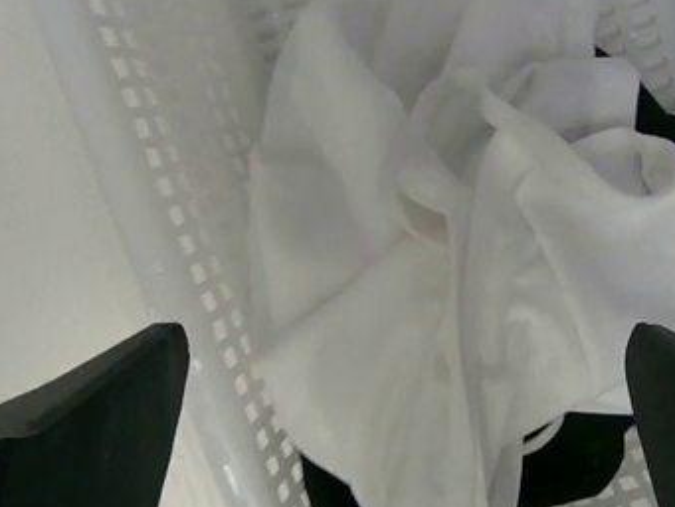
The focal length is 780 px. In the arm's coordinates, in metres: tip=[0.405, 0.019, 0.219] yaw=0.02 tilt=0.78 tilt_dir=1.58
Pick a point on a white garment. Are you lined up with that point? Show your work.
White garment: pixel (470, 224)
Spot straight below the gripper: (407, 280)
Offset right in the picture ≈ 0.019 m
Offset up in the picture ≈ 0.017 m
Picture right, in the arm's axes = (cos(yaw), sin(yaw)) = (cos(0.02), sin(0.02)) = (1.000, 0.020)
Picture up, in the arm's axes = (-sin(yaw), cos(yaw)) = (-0.020, 1.000)
Move = offset right × picture right + offset up × picture up = 0.019 × (1.000, 0.020) + 0.017 × (-0.020, 1.000) = (0.019, 0.017) m
Target = tip + move = (0.405, 0.019) + (0.019, 0.017) = (0.424, 0.036) m
Length of the move = √(0.019² + 0.017²) = 0.025 m
Lined up (within 0.02 m)? 0.025 ≥ 0.02, so no
